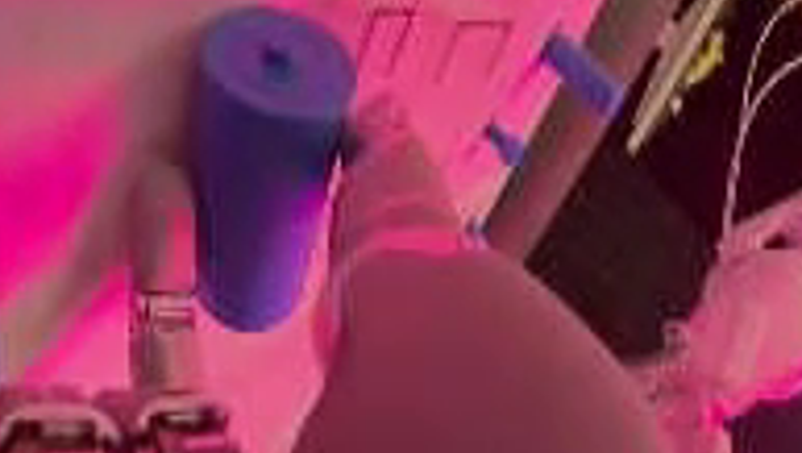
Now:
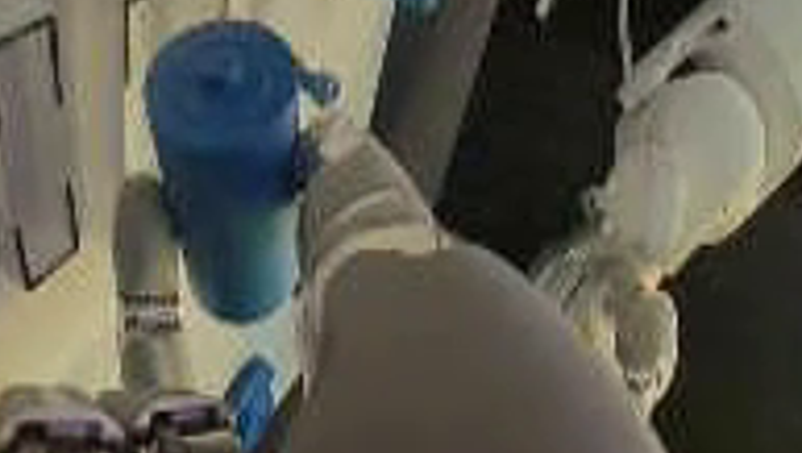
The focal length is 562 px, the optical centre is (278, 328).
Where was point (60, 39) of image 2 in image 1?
[406, 29]
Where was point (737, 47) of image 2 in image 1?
out of view
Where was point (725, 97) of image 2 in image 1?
out of view
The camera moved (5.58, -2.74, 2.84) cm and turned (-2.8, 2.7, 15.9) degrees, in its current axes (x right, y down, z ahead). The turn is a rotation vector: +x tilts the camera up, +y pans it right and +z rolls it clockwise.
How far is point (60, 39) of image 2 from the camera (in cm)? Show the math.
Same point in image 1: (406, 29)
Lens distortion: too large to triangulate
Depth ~ 11.2 cm
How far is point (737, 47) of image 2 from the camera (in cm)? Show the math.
Same point in image 1: out of view, so can't triangulate
Depth ~ 28.5 cm
